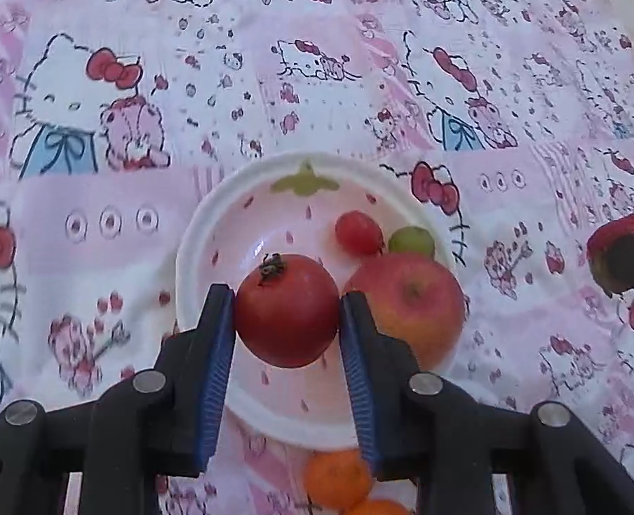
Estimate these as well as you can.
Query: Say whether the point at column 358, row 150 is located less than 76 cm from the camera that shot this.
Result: yes
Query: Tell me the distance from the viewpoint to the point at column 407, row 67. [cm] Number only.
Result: 36.8
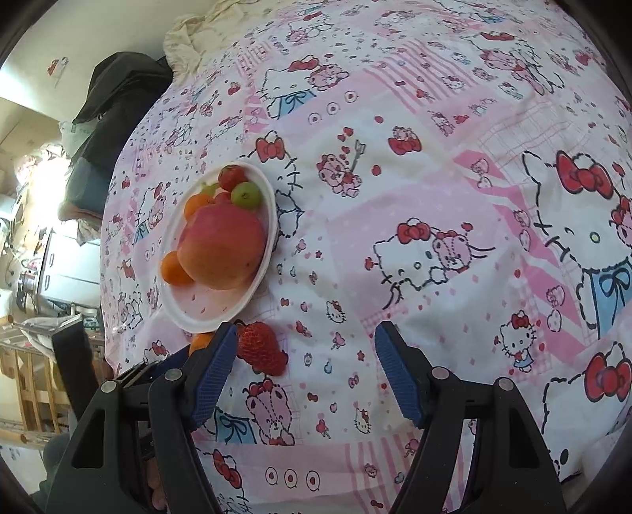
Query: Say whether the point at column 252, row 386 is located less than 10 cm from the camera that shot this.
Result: no
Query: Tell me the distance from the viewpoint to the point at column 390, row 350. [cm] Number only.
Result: 9.3
